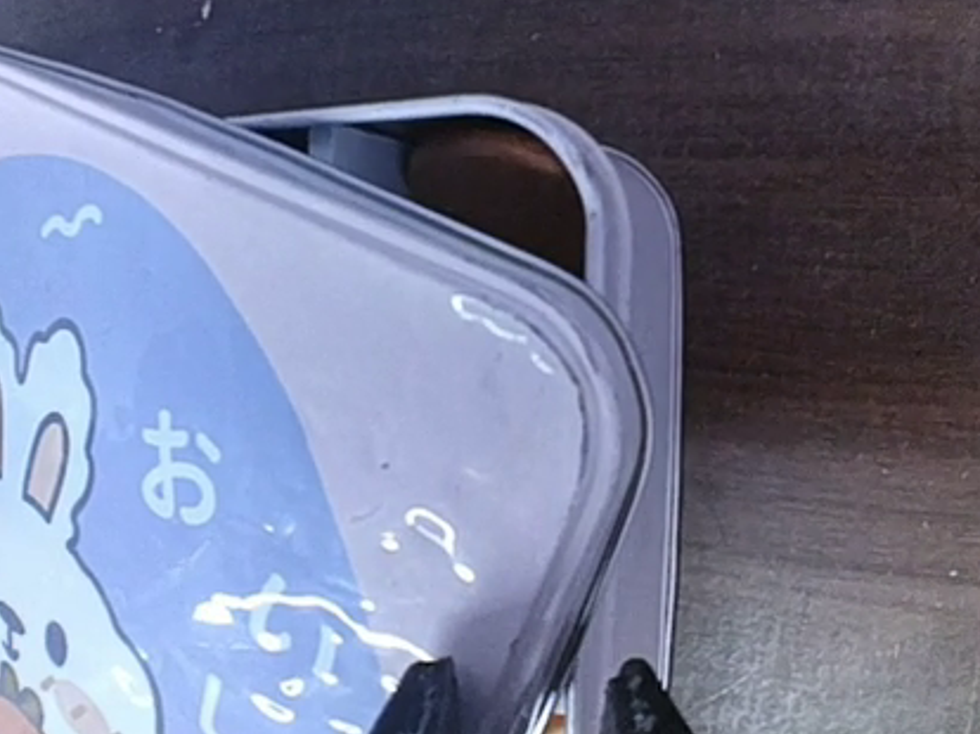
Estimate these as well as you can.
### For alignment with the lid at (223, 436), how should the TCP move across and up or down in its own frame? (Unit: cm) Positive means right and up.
-4.2, 2.3

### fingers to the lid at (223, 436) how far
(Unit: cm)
5.4

